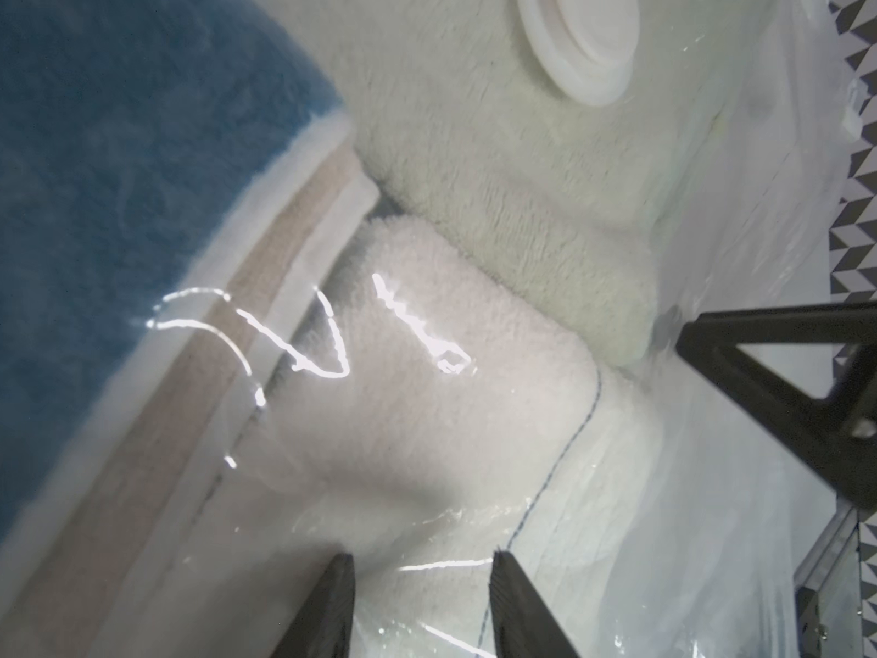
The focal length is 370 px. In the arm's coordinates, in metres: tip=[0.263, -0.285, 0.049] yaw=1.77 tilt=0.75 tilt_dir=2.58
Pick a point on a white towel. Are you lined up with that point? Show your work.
White towel: at (445, 409)
Going straight down, the gripper lands at: (376, 538)
Error right in the image ≈ 0.015 m
Error up in the image ≈ 0.033 m
Image right, in the arm's axes = (cos(yaw), sin(yaw)) = (cos(1.77), sin(1.77)) = (-0.198, 0.980)
Image up, in the arm's axes = (-sin(yaw), cos(yaw)) = (-0.980, -0.198)
Move = error right * image right + error up * image up = 0.015 * (-0.198, 0.980) + 0.033 * (-0.980, -0.198) = (-0.035, 0.008) m
Target = tip + move = (0.263, -0.285) + (-0.035, 0.008) = (0.228, -0.277) m
Length of the move = sqrt((-0.035)^2 + 0.008^2) = 0.036 m
Lined up (within 0.02 m)? 0.036 >= 0.02, so no
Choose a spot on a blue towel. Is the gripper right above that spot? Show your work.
Blue towel: at (16, 228)
Going straight down, the gripper lands at: (376, 538)
Error right in the image ≈ -0.070 m
Error up in the image ≈ 0.063 m
Image right, in the arm's axes = (cos(yaw), sin(yaw)) = (cos(1.77), sin(1.77)) = (-0.198, 0.980)
Image up, in the arm's axes = (-sin(yaw), cos(yaw)) = (-0.980, -0.198)
Move = error right * image right + error up * image up = -0.070 * (-0.198, 0.980) + 0.063 * (-0.980, -0.198) = (-0.048, -0.081) m
Target = tip + move = (0.263, -0.285) + (-0.048, -0.081) = (0.215, -0.366) m
Length of the move = sqrt((-0.048)^2 + (-0.081)^2) = 0.094 m
Lined up (within 0.02 m)? 0.094 >= 0.02, so no
